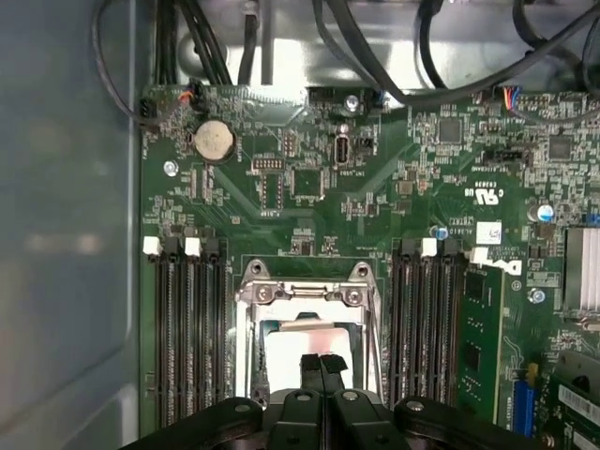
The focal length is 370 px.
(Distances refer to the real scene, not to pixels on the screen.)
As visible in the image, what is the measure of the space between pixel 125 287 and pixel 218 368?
6.5 cm

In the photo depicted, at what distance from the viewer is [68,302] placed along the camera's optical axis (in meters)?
0.144

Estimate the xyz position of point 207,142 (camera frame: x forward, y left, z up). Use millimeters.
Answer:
(190, 46, 45)

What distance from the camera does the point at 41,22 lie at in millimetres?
125

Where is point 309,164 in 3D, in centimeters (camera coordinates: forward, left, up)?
(19.6, -0.6, 3.4)

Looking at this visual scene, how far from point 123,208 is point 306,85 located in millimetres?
112

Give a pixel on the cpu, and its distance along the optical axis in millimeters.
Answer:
(299, 339), 185 millimeters

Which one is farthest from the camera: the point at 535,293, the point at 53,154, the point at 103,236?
the point at 535,293

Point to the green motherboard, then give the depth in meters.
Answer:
[282,150], 0.196 meters

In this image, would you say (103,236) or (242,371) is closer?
(103,236)

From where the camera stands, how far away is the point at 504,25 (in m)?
0.205

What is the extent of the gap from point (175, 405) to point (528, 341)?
0.192m

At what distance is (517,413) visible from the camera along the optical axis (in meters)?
0.195

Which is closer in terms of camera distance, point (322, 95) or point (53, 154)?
point (53, 154)

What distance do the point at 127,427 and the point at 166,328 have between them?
2.25 inches

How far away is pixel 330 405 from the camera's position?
115 millimetres

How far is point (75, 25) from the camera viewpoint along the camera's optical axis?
0.142 meters

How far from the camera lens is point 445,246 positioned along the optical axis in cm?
17.8

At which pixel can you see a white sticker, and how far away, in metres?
[489,232], 0.195 metres

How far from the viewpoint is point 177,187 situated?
197 mm
